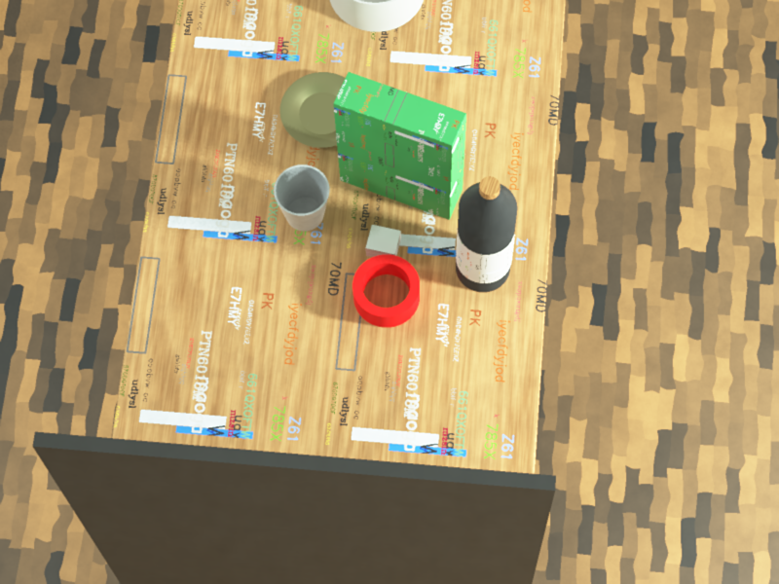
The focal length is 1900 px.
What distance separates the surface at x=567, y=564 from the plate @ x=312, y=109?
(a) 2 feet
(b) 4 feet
b
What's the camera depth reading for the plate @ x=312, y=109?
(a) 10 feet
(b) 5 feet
a
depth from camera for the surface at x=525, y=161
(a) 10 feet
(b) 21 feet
a
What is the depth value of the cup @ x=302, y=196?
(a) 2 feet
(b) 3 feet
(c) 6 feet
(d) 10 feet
d
